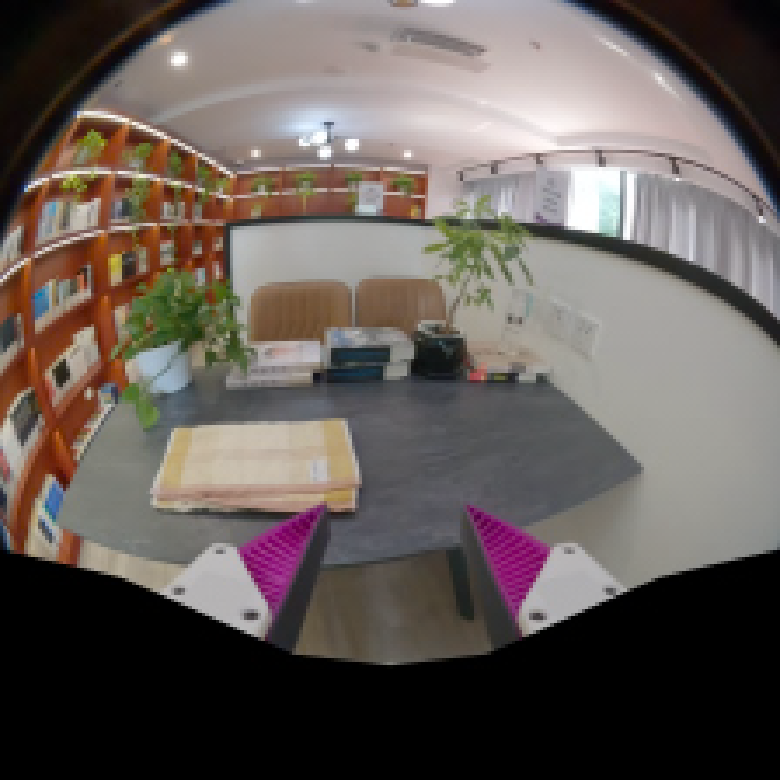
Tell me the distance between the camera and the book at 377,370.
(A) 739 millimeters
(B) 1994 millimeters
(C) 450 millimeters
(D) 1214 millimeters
A

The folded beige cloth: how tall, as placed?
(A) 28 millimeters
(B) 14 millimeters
A

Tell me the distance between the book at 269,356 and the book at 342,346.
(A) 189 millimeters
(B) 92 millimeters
A

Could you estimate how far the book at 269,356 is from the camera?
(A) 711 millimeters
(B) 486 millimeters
A

